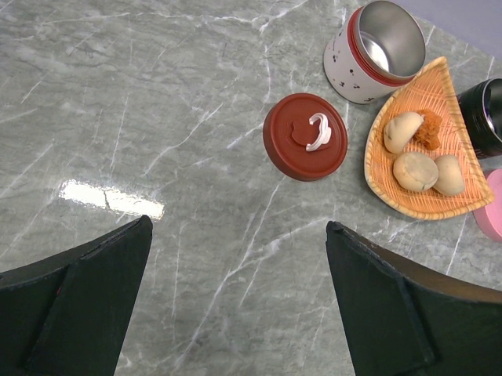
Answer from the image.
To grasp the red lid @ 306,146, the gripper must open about 112 mm.
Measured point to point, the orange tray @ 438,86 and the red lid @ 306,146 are 235 mm apart.
